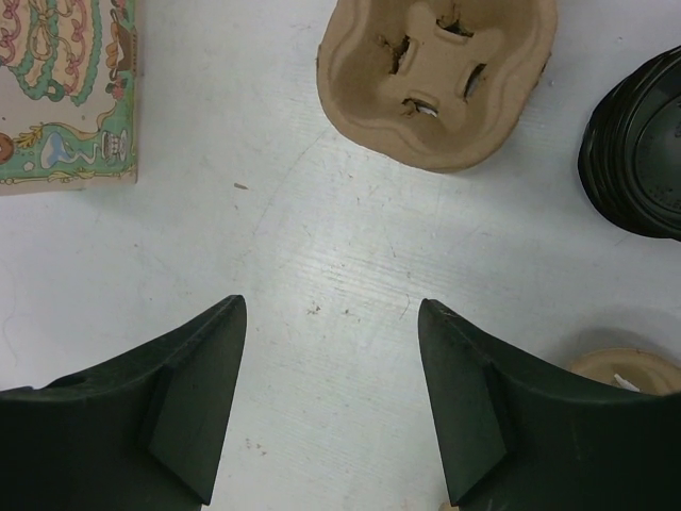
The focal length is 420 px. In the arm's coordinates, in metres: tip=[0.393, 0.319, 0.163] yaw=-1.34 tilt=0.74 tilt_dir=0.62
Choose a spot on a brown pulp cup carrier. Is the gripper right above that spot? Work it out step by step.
Brown pulp cup carrier: pixel (427, 82)
Going straight down, the gripper lands at: (406, 241)
Error right in the image ≈ 0.014 m
Error up in the image ≈ 0.099 m
Image right, in the arm's axes = (cos(yaw), sin(yaw)) = (cos(-1.34), sin(-1.34)) = (0.229, -0.973)
Image up, in the arm's axes = (-sin(yaw), cos(yaw)) = (0.973, 0.229)
Move = error right · image right + error up · image up = 0.014 · (0.229, -0.973) + 0.099 · (0.973, 0.229) = (0.100, 0.009) m
New position = tip + move = (0.393, 0.319) + (0.100, 0.009) = (0.493, 0.328) m
Length of the move = √(0.100² + 0.009²) = 0.100 m
Lined up (within 0.02 m)? 0.100 ≥ 0.02, so no
